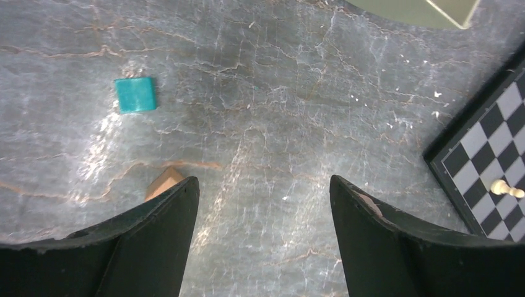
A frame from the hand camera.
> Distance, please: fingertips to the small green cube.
12.3 centimeters
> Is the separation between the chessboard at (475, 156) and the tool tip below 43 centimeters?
Yes
